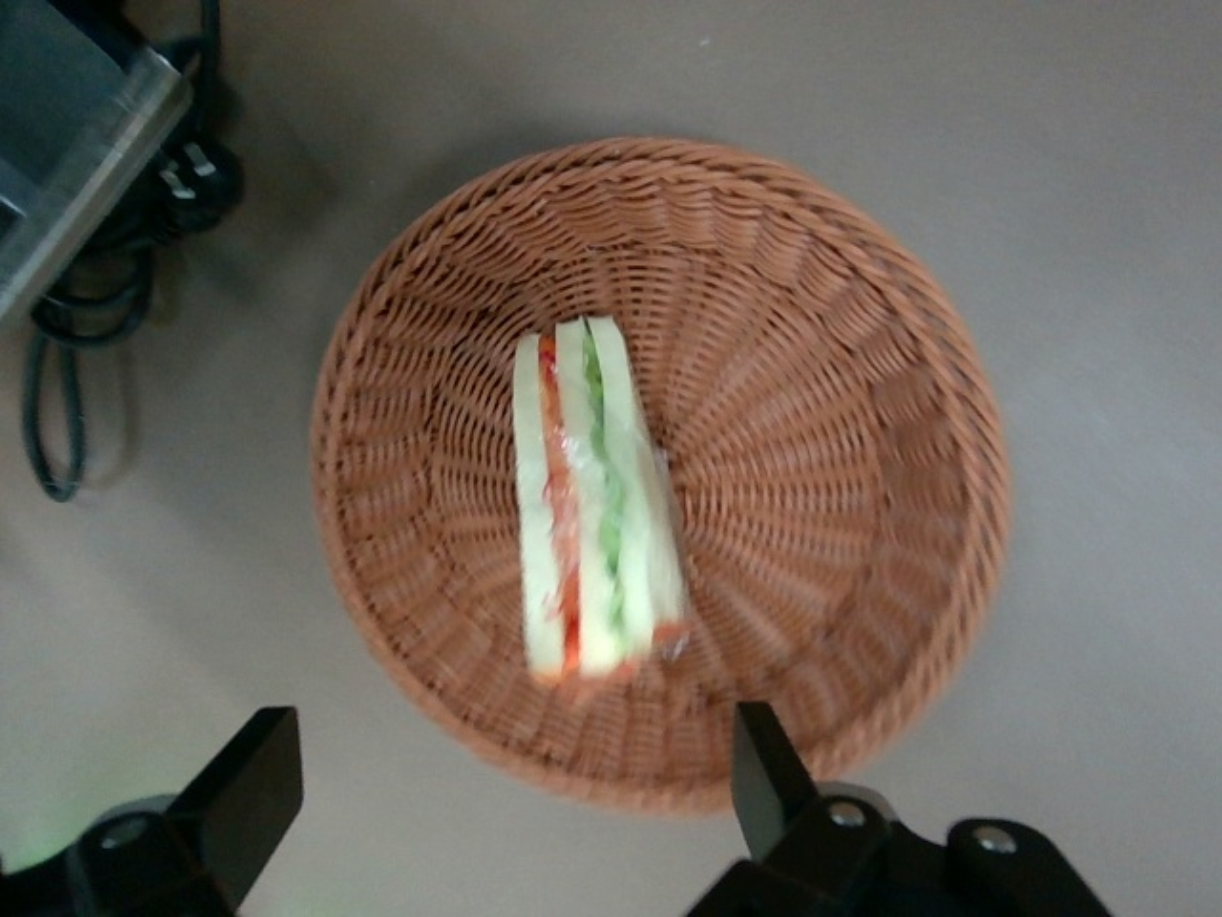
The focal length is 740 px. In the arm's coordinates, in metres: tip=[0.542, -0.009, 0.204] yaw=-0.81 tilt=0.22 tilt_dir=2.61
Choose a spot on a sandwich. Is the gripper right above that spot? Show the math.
Sandwich: pixel (596, 507)
Where the gripper would land: (640, 552)
Offset right in the picture ~ -0.017 m
Offset up in the picture ~ 0.014 m
Picture right, in the arm's axes = (cos(yaw), sin(yaw)) = (cos(-0.81), sin(-0.81)) = (0.689, -0.724)
Picture up, in the arm's axes = (-sin(yaw), cos(yaw)) = (0.724, 0.689)
Move = offset right * picture right + offset up * picture up = -0.017 * (0.689, -0.724) + 0.014 * (0.724, 0.689) = (-0.002, 0.022) m
New position = tip + move = (0.542, -0.009) + (-0.002, 0.022) = (0.540, 0.013) m
Length of the move = sqrt((-0.002)**2 + 0.022**2) = 0.022 m
Lined up (within 0.02 m)? 0.022 >= 0.02, so no
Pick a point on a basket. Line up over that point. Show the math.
Basket: pixel (841, 421)
Where the gripper would land: (640, 552)
Offset right in the picture ~ 0.073 m
Offset up in the picture ~ 0.034 m
Picture right, in the arm's axes = (cos(yaw), sin(yaw)) = (cos(-0.81), sin(-0.81)) = (0.689, -0.724)
Picture up, in the arm's axes = (-sin(yaw), cos(yaw)) = (0.724, 0.689)
Move = offset right * picture right + offset up * picture up = 0.073 * (0.689, -0.724) + 0.034 * (0.724, 0.689) = (0.075, -0.029) m
New position = tip + move = (0.542, -0.009) + (0.075, -0.029) = (0.617, -0.038) m
Length of the move = sqrt(0.075**2 + (-0.029)**2) = 0.080 m
Lined up already (within 0.02 m)? 0.080 >= 0.02, so no
